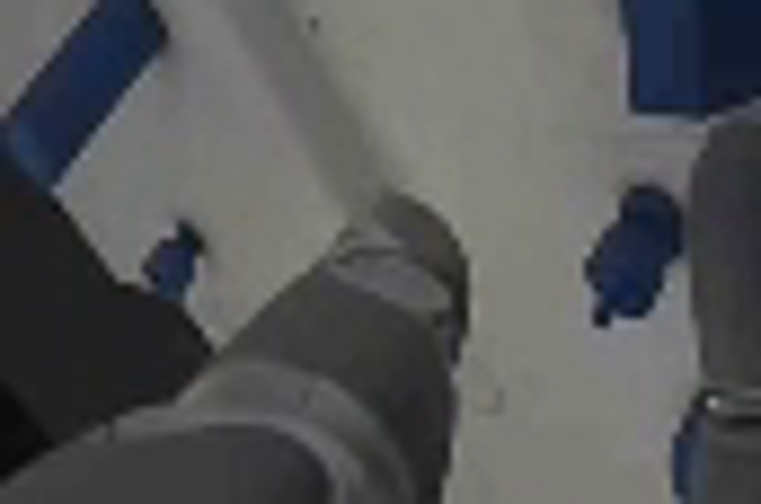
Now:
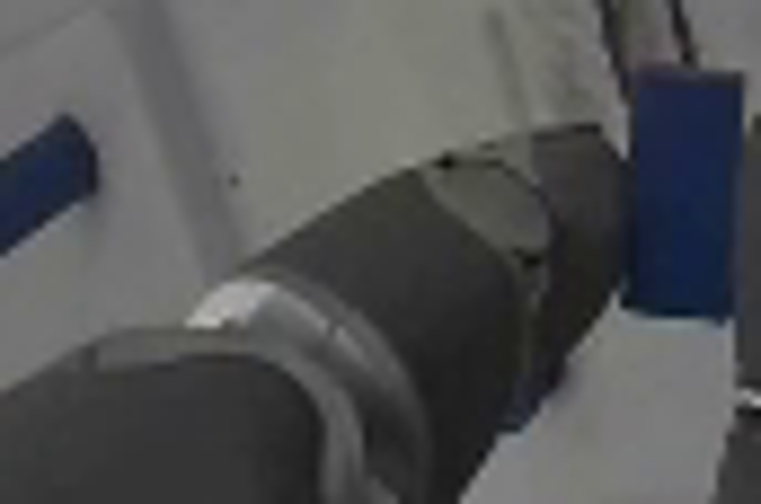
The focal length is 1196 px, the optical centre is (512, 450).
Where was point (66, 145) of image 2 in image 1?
[128, 10]
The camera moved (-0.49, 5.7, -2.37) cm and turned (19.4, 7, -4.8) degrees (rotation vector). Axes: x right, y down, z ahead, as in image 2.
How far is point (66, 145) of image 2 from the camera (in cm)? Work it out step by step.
Same point in image 1: (128, 10)
Lens distortion: too large to triangulate
Depth by eye ≈ 26.1 cm
